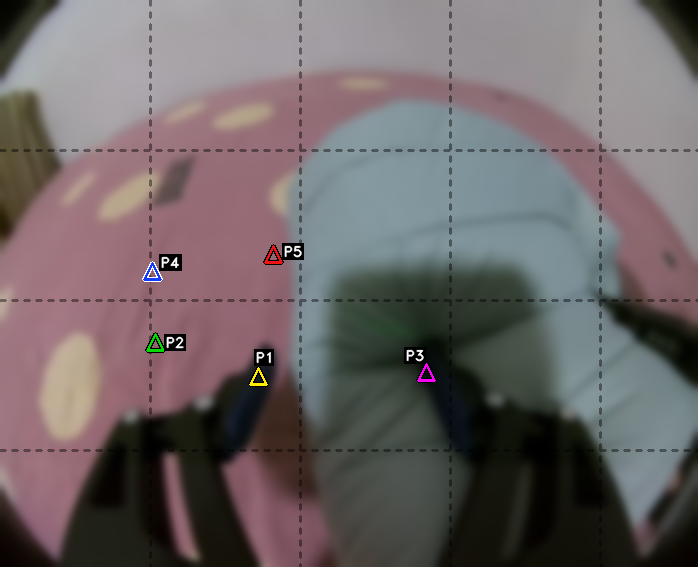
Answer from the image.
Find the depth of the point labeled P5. The estimated depth of the point labeled P5 from the camera is 18.4 centimeters.
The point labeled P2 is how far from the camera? Looking through the camera, the point labeled P2 is about 13.6 centimeters away.
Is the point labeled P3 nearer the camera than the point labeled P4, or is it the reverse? Out of the point labeled P3 and the point labeled P4, closest to the camera is the point labeled P3.
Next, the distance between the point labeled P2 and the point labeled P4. The point labeled P4 lies at a distance from the point labeled P2 of about 6.7 centimeters.
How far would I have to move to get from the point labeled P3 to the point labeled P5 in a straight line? Measured point to point, the point labeled P3 and the point labeled P5 are 13.1 centimeters apart.
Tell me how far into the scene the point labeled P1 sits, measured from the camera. The distance between the lens and the point labeled P1 is 9.1 centimeters.
